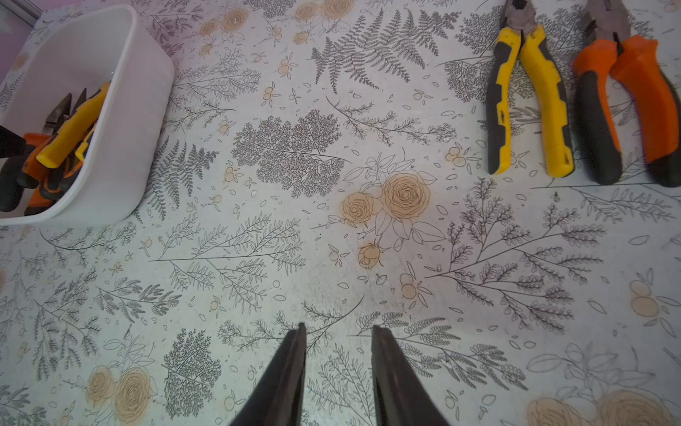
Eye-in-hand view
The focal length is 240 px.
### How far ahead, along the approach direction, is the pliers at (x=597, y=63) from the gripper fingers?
Roughly 14.3 centimetres.

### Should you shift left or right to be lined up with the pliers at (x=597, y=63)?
Right.

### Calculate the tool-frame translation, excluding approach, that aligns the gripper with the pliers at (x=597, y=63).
19.4 centimetres right / 9.9 centimetres up.

